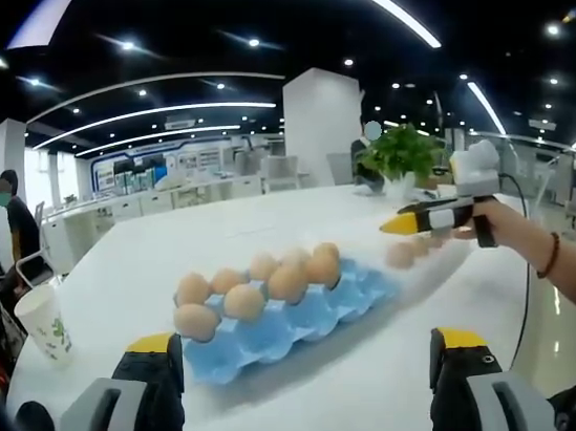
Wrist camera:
Q: Determine the distance from the surface at (221, 163) to the table at (356, 415). Use meters. Leave out the unit.
A: 5.81
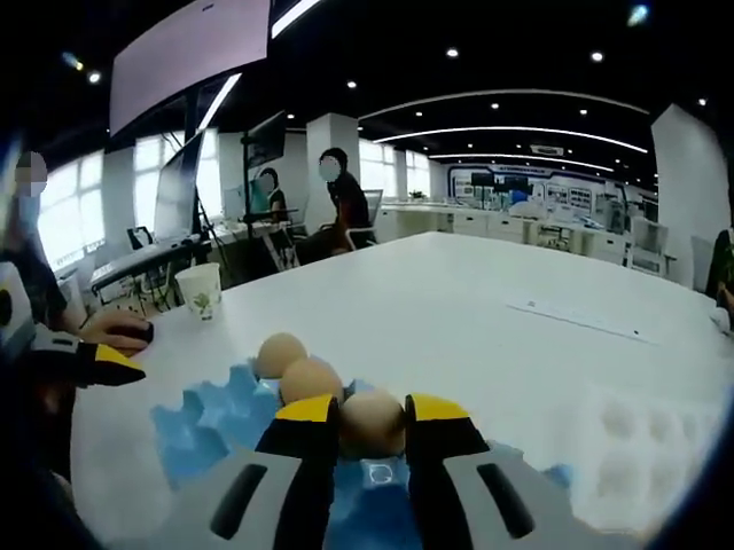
Q: Determine the distance from the surface at (413, 300) to the egg at (369, 419). Use meters. Leave out the unit.
A: 0.28
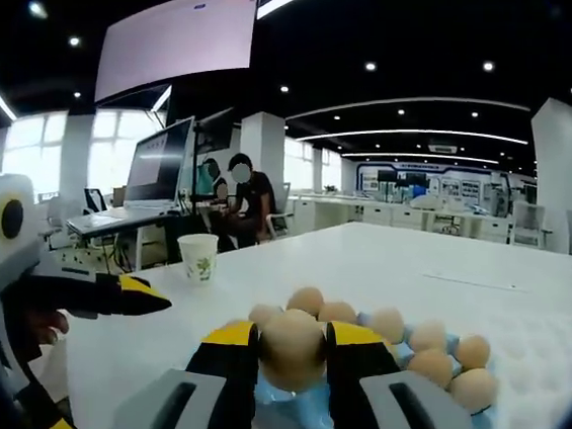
Q: Determine the distance from the blue egg tray at (291, 398) to the paper cup at (197, 256). Use meters. Leave out the unit.
A: 0.27
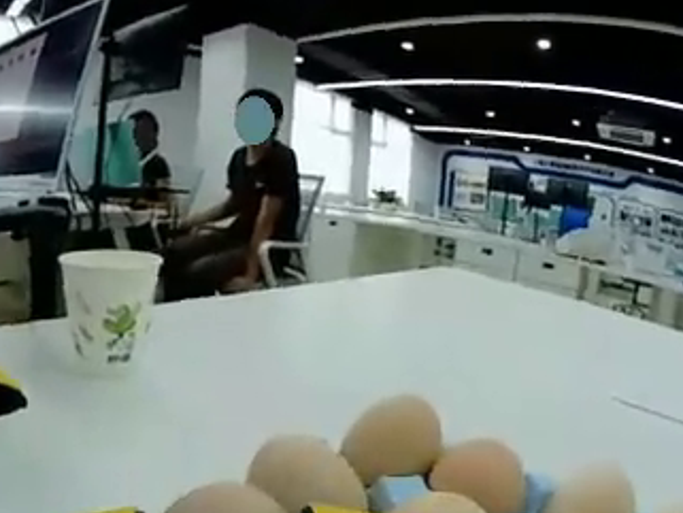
Q: Determine the distance from the monitor at (20, 98) to the paper cup at (109, 305). Use meters. Leave out the unit.
A: 0.38
